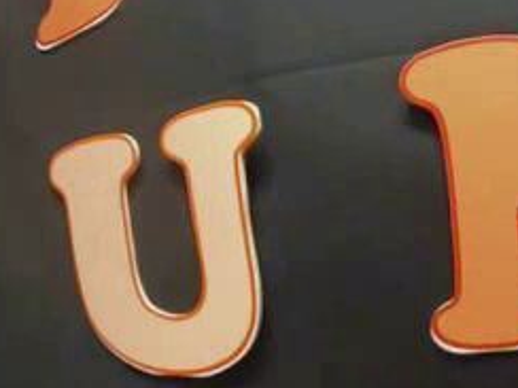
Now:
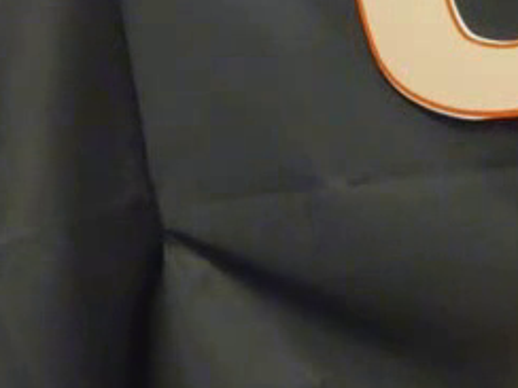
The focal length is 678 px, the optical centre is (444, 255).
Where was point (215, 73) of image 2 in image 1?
out of view
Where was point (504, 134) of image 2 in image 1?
[176, 387]
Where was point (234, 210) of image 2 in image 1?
out of view
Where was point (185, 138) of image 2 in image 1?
out of view
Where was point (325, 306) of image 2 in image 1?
out of view
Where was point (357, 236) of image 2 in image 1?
out of view
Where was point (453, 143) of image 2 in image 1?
out of view
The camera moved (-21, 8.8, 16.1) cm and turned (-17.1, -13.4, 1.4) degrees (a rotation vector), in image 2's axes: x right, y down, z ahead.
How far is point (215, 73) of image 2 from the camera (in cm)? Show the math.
In image 1: out of view, so can't triangulate
Estimated depth ≈ 87.3 cm
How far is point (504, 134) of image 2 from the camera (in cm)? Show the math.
In image 1: (176, 387)
Lens distortion: too large to triangulate
Estimated depth ≈ 71.4 cm
